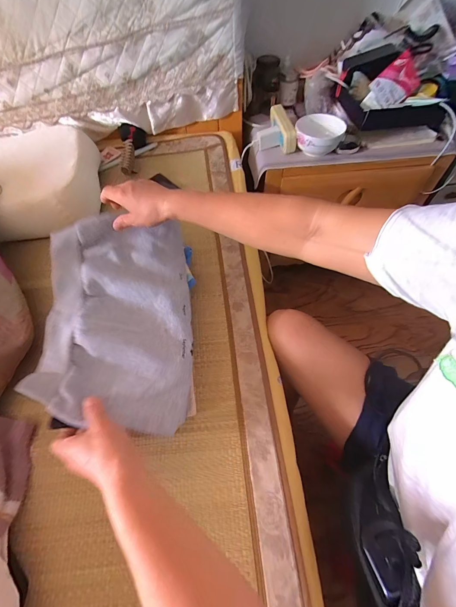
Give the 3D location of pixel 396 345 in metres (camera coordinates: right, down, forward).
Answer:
(0.597, 0.149, 0.970)

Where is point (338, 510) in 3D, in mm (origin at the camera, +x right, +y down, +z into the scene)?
(293, 553, 725)

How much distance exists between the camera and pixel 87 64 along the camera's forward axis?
0.649m

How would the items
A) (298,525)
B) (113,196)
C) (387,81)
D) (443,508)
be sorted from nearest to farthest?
(443,508)
(298,525)
(113,196)
(387,81)

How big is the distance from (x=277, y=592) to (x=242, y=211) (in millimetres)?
487

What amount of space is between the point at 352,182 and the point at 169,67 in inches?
21.76

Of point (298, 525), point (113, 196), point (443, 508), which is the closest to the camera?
point (443, 508)

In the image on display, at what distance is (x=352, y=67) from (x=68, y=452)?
1.040 meters

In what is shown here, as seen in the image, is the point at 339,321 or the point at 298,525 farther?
the point at 339,321

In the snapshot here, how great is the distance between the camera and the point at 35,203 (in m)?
0.579

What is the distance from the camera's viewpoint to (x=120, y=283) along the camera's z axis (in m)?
0.448

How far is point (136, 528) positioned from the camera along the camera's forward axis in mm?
241

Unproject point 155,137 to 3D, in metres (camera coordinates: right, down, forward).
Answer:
(-0.213, -0.482, 0.788)

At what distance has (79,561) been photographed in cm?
34.6

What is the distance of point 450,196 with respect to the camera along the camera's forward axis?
0.969 metres

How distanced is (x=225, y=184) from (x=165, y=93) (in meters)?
0.288

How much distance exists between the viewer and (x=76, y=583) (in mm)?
334

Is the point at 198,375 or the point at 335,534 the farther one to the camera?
the point at 335,534

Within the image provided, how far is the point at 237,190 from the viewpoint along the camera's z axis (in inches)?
28.65

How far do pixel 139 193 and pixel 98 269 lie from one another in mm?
141

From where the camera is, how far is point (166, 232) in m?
0.520

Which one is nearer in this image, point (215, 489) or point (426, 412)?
point (426, 412)

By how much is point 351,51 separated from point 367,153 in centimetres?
28.7
